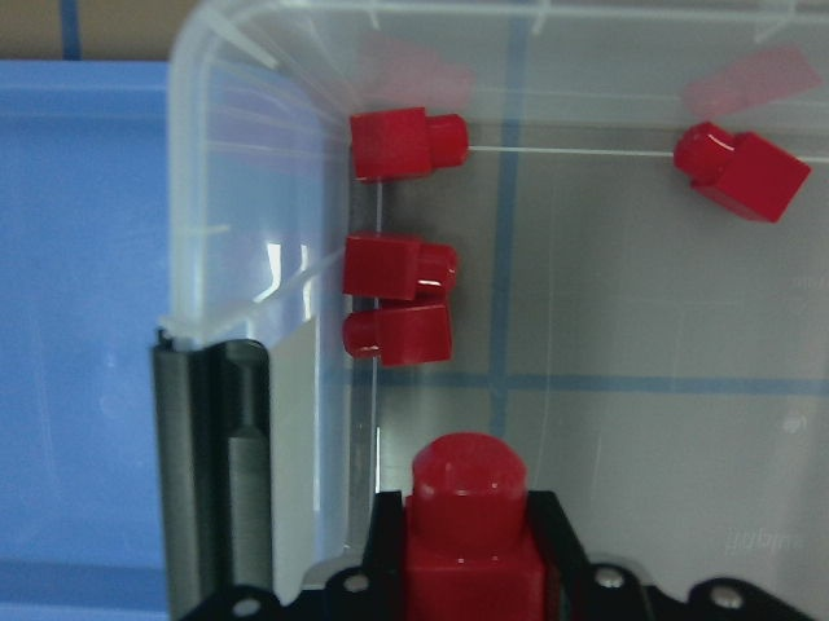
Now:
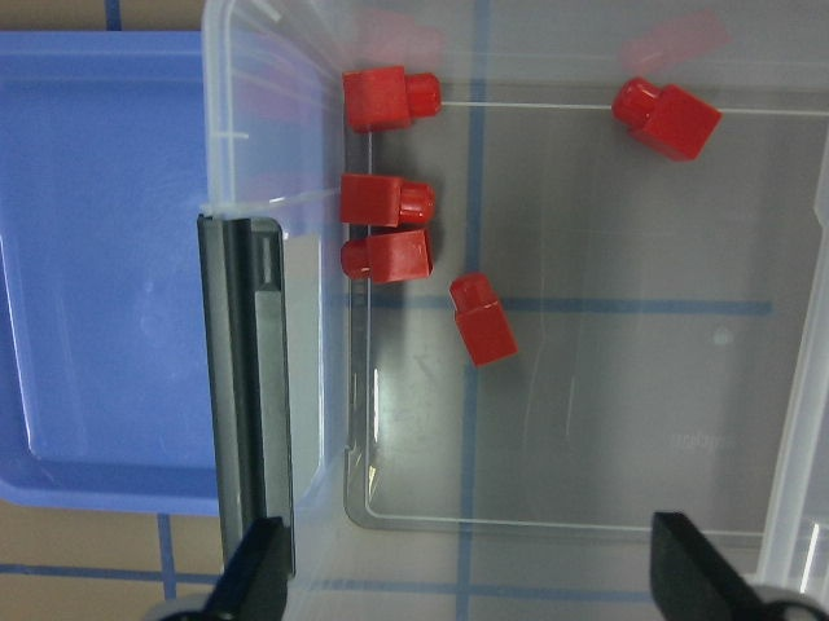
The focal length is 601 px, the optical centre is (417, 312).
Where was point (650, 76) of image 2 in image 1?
[722, 122]
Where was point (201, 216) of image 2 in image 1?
[159, 336]
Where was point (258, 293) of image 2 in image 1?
[234, 439]
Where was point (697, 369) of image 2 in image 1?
[762, 459]
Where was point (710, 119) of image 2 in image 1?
[797, 174]
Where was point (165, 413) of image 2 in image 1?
[131, 506]
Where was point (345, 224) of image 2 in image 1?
[348, 296]
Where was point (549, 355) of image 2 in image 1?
[589, 442]
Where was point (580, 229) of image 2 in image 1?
[630, 297]
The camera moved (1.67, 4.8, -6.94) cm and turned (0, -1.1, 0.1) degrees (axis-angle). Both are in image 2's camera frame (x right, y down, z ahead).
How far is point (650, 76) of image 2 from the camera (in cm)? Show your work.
Match in image 1: (722, 122)
Lens distortion: small
Corrected for the turn = (722, 122) rotated by (0, 1.1, -0.1) degrees = (736, 120)
Parallax in x = 736 − 650 = 86 px
Pixels from centre = 736 − 417 = 319 px
Depth = (focal length × move right − pixels from centre × move ahead) / parallax = (601 × 1.67 − 319 × (-6.94)) / 86 = (1003.67 − (-2213.86)) / 86 = 3217.53 / 86 = 37.4 cm
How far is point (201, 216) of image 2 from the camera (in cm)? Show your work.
Match in image 1: (159, 336)
Lens distortion: small
Corrected for the turn = (159, 336) rotated by (0, 1.1, -0.1) degrees = (173, 336)
Parallax in y = 336 − 216 = 120 px
Pixels from centre = 336 − 312 = 24 px
Depth = (focal length × move down − pixels from centre × move ahead) / parallax = (601 × 4.8 − 24 × (-6.94)) / 120 = (2884.8 − (-166.56)) / 120 = 3051.36 / 120 = 25.4 cm
